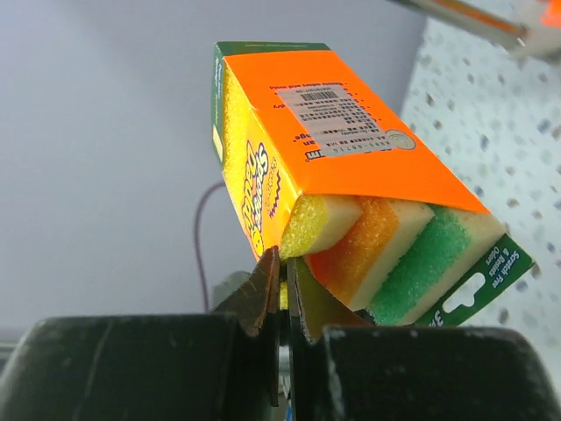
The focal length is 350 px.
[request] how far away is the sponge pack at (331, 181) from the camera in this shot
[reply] 12.0 cm
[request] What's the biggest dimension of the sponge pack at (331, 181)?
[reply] 15.3 cm
